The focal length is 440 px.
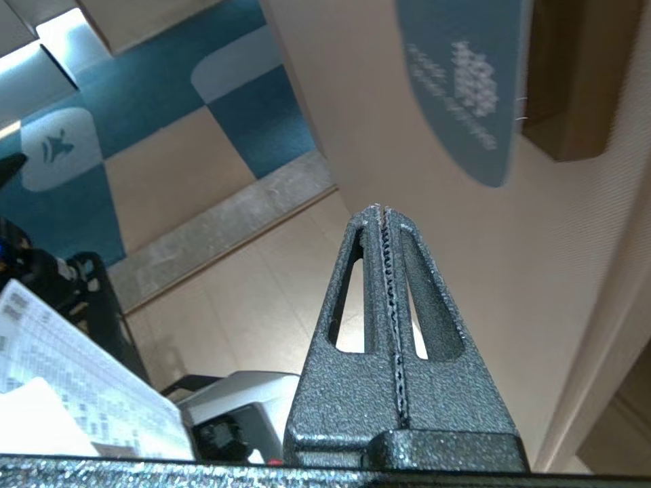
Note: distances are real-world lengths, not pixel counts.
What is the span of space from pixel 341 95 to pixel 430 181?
286mm

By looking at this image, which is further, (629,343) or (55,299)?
(55,299)

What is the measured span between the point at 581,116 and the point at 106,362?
55.0 cm

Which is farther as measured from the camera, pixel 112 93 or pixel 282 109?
pixel 112 93

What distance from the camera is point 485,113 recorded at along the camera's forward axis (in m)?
0.168

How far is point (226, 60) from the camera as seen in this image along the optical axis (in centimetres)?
229.9

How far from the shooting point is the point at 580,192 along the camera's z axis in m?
0.218

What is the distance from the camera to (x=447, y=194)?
42.2 centimetres

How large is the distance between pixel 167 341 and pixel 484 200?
45.85 inches

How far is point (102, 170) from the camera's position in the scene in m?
1.966

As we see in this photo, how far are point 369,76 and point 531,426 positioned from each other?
0.456 meters

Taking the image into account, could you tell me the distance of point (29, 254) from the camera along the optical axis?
65.8 centimetres

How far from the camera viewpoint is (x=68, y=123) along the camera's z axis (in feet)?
7.723

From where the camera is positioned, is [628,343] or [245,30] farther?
[245,30]

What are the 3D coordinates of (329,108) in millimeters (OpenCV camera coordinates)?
(9, -259, 836)

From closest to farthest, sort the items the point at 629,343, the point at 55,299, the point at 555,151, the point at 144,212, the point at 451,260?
the point at 555,151 → the point at 629,343 → the point at 451,260 → the point at 55,299 → the point at 144,212

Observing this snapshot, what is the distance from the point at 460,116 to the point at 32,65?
2960 mm

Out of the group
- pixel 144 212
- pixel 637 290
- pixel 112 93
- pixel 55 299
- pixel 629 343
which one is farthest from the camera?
pixel 112 93

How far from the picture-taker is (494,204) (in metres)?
0.326

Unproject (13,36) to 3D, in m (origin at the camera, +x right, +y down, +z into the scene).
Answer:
(-1.672, -1.110, 2.392)

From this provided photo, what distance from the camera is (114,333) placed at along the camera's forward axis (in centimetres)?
64.1

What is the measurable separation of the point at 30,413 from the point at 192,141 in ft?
5.645

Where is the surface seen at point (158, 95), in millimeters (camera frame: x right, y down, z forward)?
(-852, -760, 2263)
